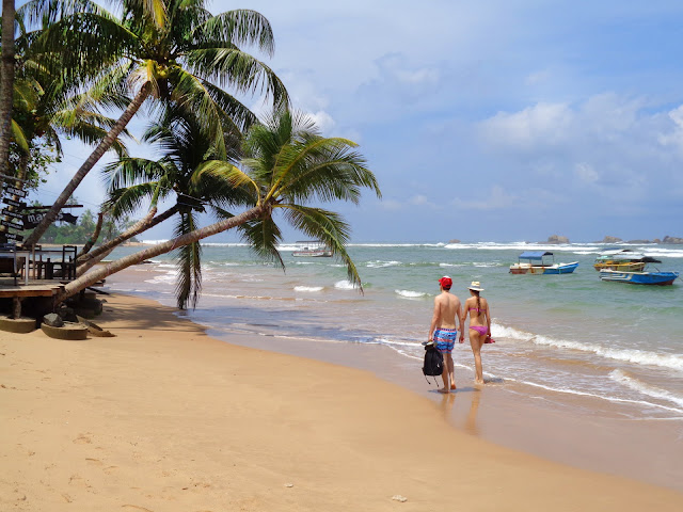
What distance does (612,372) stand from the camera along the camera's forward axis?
10062mm

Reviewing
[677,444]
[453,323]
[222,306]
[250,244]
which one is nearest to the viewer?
[677,444]

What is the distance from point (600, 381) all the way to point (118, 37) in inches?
443

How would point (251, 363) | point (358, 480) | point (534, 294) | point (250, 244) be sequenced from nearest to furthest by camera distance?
point (358, 480)
point (251, 363)
point (250, 244)
point (534, 294)

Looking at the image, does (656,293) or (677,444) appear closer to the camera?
(677,444)

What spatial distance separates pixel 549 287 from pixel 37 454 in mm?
28258

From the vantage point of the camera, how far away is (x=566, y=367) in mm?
10727

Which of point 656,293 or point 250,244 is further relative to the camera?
point 656,293

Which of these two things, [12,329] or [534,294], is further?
[534,294]

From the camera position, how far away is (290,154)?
11273 millimetres

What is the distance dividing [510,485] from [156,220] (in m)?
11.3

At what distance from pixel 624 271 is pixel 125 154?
27.6 metres

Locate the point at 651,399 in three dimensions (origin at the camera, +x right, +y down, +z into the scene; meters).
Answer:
(4.33, 2.01, 8.27)

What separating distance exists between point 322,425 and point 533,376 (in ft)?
16.3

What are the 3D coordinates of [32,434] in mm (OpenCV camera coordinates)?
(-2292, 1326, 4387)

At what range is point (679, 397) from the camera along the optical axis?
839cm

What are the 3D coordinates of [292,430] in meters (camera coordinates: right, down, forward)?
(-0.48, 1.71, 5.79)

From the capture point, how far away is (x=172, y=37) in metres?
13.2

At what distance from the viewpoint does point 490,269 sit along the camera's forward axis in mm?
49656

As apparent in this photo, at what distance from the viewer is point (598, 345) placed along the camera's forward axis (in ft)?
43.3

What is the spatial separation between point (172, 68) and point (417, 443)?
1050 centimetres

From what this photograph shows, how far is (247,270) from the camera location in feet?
149

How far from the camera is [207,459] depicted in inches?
180
